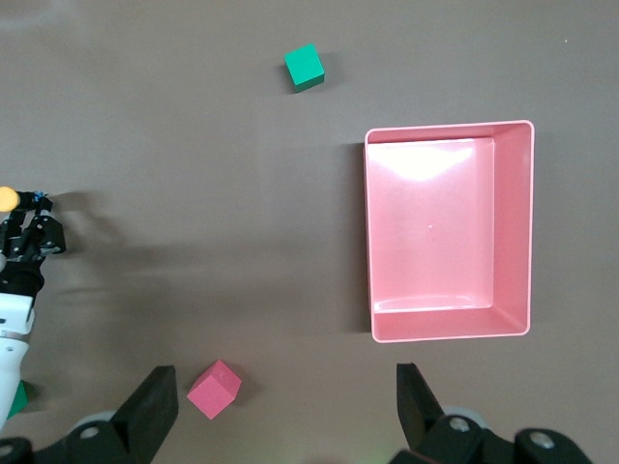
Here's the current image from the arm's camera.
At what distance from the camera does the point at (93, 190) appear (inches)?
25.5 inches.
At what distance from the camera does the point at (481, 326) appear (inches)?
23.8 inches.
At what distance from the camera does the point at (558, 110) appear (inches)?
24.3 inches.
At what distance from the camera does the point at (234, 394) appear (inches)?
25.1 inches.
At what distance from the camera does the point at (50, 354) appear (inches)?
27.3 inches.
